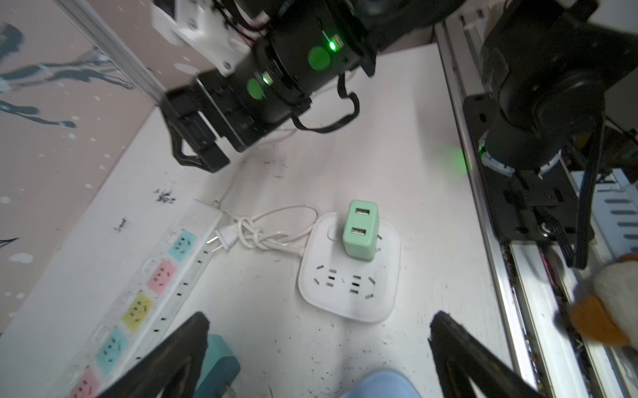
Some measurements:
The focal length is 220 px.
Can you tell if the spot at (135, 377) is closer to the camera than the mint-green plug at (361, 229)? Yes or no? Yes
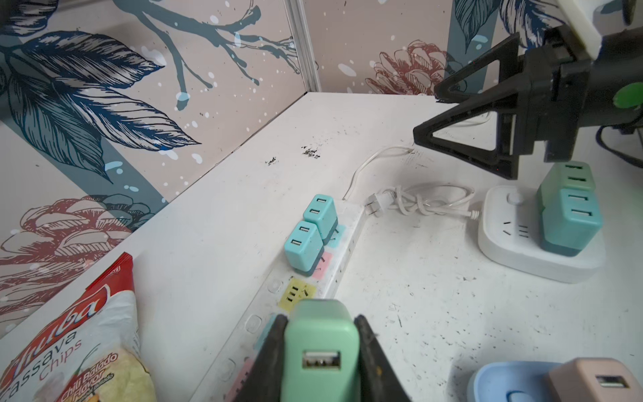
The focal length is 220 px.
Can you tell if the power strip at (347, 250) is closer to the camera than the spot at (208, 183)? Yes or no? Yes
